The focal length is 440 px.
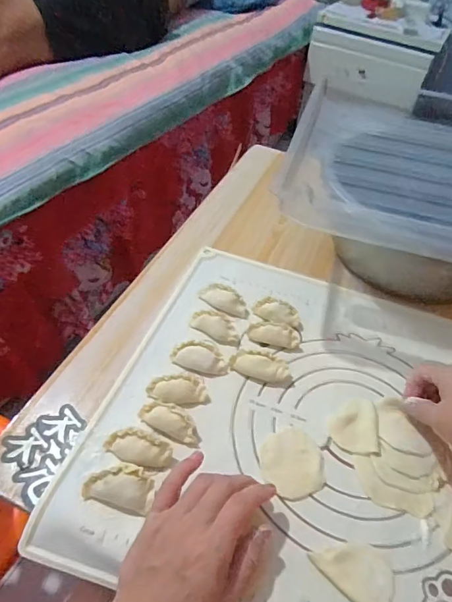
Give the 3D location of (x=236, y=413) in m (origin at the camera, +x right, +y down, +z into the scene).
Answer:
(0.011, 0.112, 0.432)

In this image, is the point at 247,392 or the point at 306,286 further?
the point at 306,286

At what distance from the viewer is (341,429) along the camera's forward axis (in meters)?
0.43

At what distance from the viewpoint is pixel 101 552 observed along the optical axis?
13.36 inches

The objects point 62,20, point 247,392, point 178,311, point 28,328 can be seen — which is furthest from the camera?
point 62,20

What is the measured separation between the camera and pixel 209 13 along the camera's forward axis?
4.938 ft

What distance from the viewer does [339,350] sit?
0.49 meters

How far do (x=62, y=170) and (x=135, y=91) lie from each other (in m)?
0.31

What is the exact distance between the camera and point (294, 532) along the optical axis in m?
0.36

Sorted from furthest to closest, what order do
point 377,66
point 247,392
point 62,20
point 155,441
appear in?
point 377,66
point 62,20
point 247,392
point 155,441

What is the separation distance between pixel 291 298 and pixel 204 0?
1.41 meters

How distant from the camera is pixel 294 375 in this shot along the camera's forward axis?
0.47 metres

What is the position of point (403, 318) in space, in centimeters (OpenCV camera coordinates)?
(22.3, 2.2, 54.7)

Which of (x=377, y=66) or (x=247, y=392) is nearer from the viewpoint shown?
(x=247, y=392)

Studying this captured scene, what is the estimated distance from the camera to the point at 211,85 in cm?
118.3

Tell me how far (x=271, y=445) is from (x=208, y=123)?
1.05 m

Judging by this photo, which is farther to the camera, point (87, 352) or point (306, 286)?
point (306, 286)

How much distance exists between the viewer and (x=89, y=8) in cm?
110.6

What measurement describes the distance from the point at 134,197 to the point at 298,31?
98.1cm

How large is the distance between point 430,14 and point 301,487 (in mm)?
1926

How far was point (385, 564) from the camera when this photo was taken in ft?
1.14

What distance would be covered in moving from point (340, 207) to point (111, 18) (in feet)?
3.34

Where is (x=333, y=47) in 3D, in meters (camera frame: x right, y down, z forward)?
(0.393, -0.932, 1.603)
